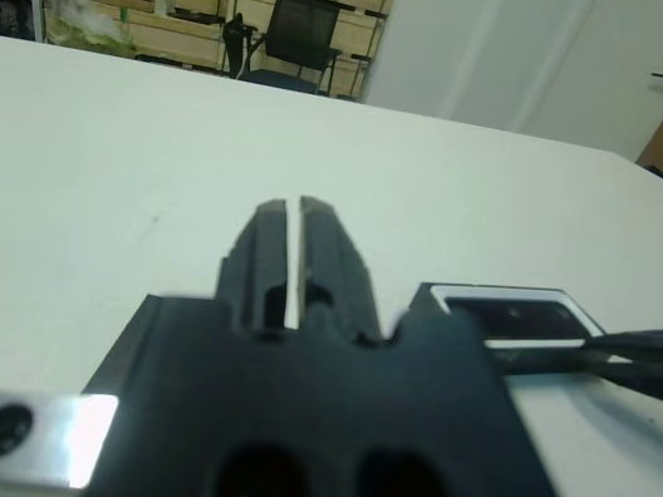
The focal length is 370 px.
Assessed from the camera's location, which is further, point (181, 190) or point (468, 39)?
point (468, 39)

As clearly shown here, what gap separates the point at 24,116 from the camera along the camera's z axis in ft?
1.088

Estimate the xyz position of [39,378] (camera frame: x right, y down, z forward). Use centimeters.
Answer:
(-11.5, 5.2, 13.6)

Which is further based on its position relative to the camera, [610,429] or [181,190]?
[181,190]

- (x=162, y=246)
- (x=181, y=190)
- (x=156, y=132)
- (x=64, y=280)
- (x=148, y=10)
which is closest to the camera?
(x=64, y=280)

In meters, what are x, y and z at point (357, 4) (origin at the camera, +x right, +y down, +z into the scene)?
(0.178, -1.694, 2.548)

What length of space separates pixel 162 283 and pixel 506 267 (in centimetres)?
27.5

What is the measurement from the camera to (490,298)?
23.7 centimetres

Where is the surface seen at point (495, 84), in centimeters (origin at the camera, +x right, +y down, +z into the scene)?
(111.4, -112.5, 264.1)

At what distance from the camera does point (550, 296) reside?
257mm

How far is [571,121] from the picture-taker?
2393mm

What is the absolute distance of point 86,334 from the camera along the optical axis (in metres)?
0.158

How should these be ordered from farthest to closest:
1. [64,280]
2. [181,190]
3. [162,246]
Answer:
1. [181,190]
2. [162,246]
3. [64,280]

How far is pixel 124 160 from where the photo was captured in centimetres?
31.0

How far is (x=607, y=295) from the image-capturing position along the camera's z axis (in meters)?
0.339

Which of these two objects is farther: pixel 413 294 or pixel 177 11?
pixel 177 11

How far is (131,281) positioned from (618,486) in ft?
0.826

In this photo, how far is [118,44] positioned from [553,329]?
110.61 inches

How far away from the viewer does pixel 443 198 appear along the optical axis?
0.435 meters

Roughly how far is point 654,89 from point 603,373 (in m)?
2.389

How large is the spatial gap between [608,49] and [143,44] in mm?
2798

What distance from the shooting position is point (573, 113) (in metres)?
2.391

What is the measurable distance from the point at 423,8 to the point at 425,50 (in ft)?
0.833
